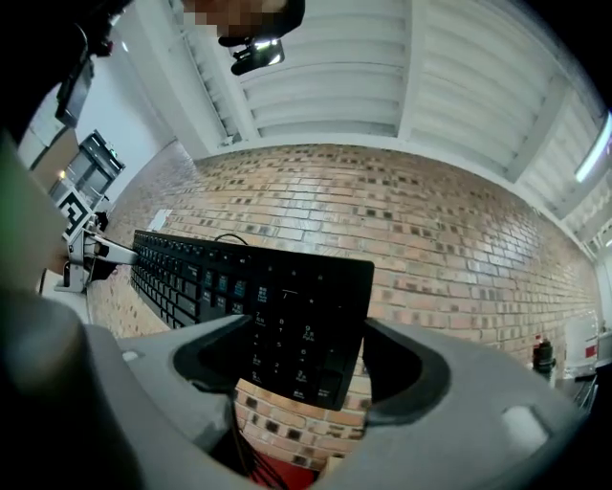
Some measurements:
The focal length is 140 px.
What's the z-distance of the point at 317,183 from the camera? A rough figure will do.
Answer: ~0.76 metres
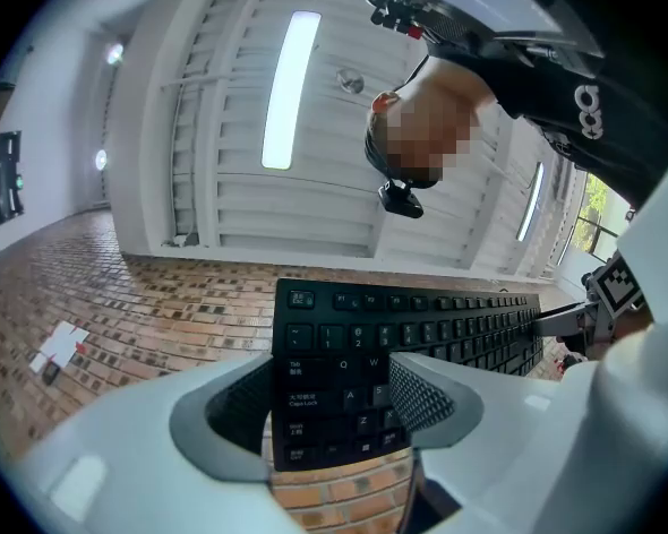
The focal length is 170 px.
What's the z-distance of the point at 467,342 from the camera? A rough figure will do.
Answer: ~0.11 metres
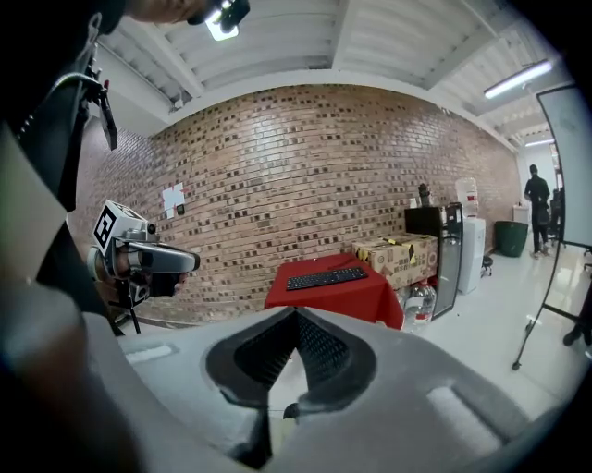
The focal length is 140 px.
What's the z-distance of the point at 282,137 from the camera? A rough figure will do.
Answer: ~1.05 metres
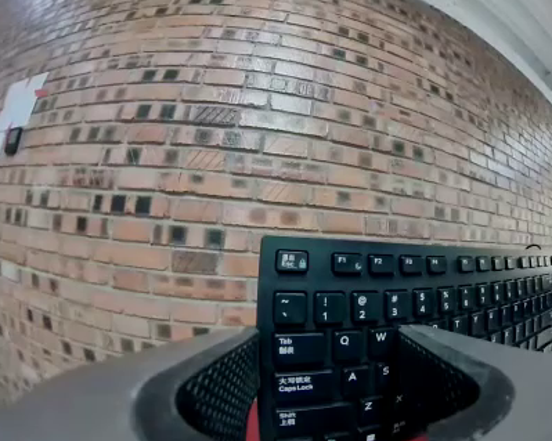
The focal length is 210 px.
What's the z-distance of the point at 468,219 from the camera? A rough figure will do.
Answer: ~0.53 metres
